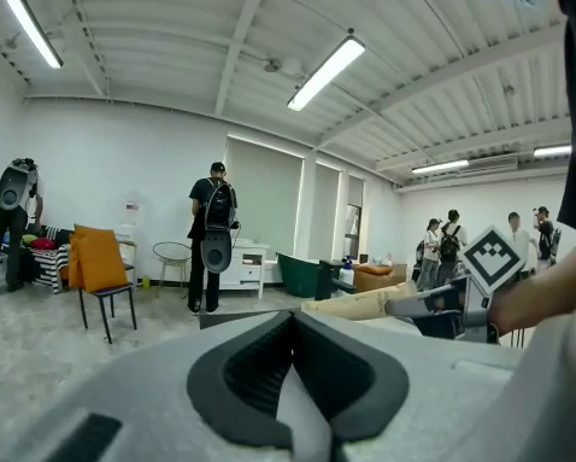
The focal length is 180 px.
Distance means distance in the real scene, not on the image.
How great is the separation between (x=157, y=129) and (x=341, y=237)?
13.267 feet

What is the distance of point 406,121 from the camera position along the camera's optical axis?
2.265 meters

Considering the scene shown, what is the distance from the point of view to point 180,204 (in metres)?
2.493

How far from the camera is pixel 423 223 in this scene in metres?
4.190

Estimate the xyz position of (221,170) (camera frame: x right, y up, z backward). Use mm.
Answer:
(-741, 662, -1885)

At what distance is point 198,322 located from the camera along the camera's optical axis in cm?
170.3

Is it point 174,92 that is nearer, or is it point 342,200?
point 174,92

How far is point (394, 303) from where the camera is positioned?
0.756 feet

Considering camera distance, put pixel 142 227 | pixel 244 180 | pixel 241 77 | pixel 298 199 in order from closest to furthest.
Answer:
pixel 241 77 → pixel 142 227 → pixel 244 180 → pixel 298 199

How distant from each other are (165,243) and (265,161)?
2.176m

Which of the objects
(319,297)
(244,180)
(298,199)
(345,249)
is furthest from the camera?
(345,249)

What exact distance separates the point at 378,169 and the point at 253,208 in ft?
10.198

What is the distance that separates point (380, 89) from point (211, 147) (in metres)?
2.629

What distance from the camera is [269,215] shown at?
3279 millimetres

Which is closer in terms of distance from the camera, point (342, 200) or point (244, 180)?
point (244, 180)

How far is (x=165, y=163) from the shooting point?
235.5 centimetres

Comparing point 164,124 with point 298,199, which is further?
point 298,199

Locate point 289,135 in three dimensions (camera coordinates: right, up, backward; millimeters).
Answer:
(27, 1728, -3054)

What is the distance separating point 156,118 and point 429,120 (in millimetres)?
4256

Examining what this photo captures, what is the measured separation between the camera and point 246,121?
2681 mm

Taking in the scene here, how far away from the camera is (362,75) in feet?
5.380

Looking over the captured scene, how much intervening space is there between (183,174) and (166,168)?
27.4 centimetres

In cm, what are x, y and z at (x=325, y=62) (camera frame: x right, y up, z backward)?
(34.2, 155.3, -127.4)
